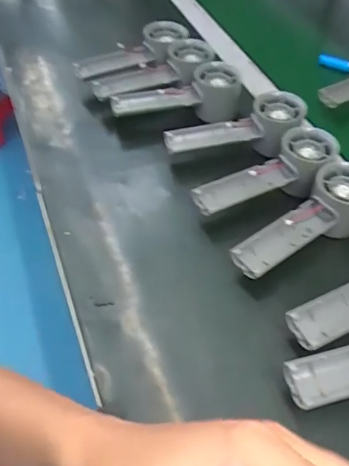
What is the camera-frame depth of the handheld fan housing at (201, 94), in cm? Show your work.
Edge pixels: (110, 97), (239, 97)
True size parallel to the image plane ≈ 16.1 cm
Size in the image = 239 − 110 = 129 px
Focal length ≈ 440 px
Distance from the camera = focal length × true size ÷ size in the image = 440 × 16.1 ÷ 129 = 54.9 cm
